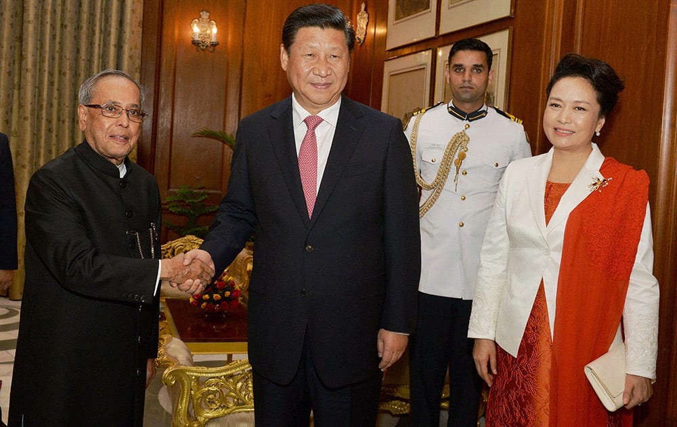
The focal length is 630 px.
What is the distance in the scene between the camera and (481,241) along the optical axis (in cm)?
281

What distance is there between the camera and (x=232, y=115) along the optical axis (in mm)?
7102

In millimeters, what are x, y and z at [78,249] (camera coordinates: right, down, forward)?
(-719, 100, 1740)

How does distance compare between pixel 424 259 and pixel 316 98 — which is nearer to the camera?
pixel 316 98

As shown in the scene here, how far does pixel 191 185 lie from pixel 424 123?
4486 mm

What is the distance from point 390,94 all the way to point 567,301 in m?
3.70

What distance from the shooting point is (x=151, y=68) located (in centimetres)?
678

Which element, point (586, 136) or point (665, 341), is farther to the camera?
point (665, 341)

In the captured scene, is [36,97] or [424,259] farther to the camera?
[36,97]

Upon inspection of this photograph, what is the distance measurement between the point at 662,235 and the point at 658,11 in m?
0.88

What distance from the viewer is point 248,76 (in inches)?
281

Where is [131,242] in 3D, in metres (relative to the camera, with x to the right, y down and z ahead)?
(-0.63, 0.09, 1.91)

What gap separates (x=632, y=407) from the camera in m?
1.88

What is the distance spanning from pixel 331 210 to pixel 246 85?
18.3 ft

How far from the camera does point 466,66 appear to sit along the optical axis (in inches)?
113

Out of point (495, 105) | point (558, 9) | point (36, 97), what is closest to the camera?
point (558, 9)

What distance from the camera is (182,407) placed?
282cm

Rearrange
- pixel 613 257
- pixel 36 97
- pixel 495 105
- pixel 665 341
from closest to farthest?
pixel 613 257 < pixel 665 341 < pixel 495 105 < pixel 36 97

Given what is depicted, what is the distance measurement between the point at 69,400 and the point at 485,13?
324 centimetres

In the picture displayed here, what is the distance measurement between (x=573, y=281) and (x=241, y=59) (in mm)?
5883

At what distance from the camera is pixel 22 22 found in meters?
6.29

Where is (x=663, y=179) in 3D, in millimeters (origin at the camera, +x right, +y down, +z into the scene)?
(1248, -129, 2424)

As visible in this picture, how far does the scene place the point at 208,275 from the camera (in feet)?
6.63
